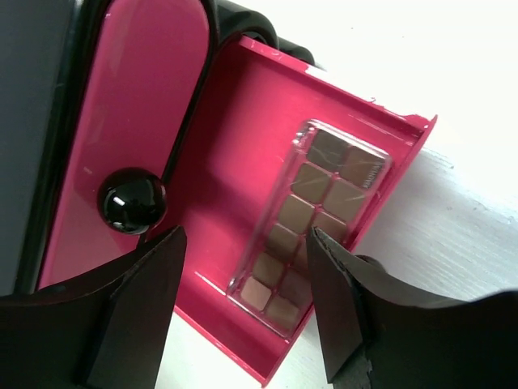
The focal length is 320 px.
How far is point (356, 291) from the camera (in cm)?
7.8
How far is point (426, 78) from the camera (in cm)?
21.0
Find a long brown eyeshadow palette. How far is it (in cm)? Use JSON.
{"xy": [333, 173], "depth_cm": 16.8}
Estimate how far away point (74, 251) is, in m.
0.15
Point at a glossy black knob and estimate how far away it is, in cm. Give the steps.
Pixel: (132, 194)
Edge pixels: (98, 200), (166, 200)
Span in pixels = 166 − 98 = 68 px
Real span ≈ 2.9 cm
Distance = focal length × real span ÷ span in pixels = 320 × 2.9 ÷ 68 = 13.6 cm
